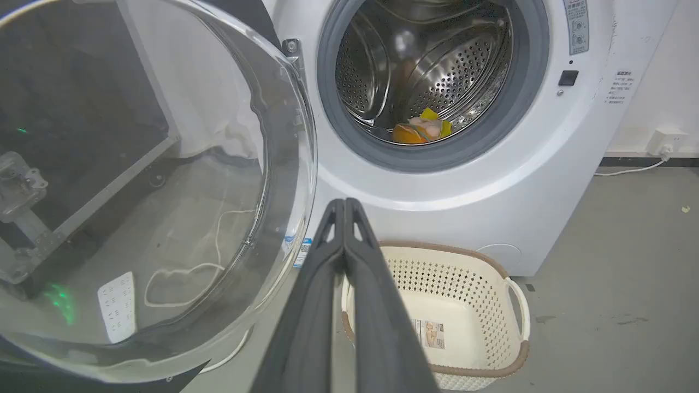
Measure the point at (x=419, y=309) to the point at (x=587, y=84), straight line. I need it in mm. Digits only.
522

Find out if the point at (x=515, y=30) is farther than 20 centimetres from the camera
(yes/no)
yes

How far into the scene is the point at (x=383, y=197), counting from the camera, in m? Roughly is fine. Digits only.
0.54

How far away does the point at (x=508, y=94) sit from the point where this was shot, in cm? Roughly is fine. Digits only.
42

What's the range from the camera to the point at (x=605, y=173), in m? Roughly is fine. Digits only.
0.96

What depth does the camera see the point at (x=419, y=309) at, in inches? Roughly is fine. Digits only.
24

